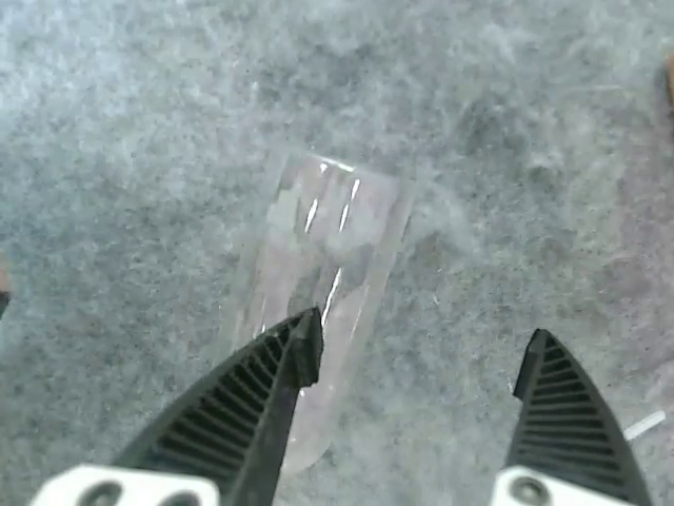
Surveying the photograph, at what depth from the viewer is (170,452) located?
86mm

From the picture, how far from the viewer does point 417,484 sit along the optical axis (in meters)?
0.177

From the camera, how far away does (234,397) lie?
0.100 meters

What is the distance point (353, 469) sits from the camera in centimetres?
17.5

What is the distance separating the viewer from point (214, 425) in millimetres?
92

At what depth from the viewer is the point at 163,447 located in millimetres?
87

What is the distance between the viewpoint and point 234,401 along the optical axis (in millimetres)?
99
